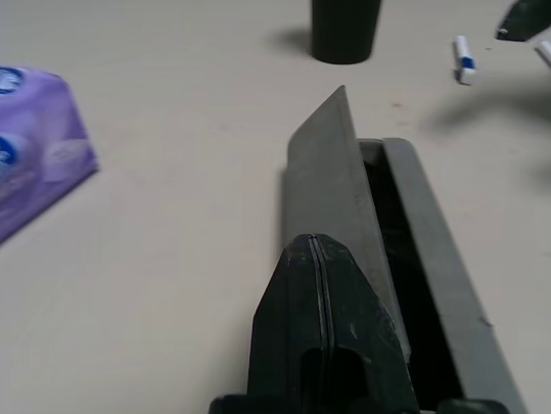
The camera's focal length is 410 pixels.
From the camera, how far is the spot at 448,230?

17.2 centimeters

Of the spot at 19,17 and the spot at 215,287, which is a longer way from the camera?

The spot at 19,17

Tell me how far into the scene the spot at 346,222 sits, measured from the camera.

13.5 centimeters

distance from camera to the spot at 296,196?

18.5 centimeters

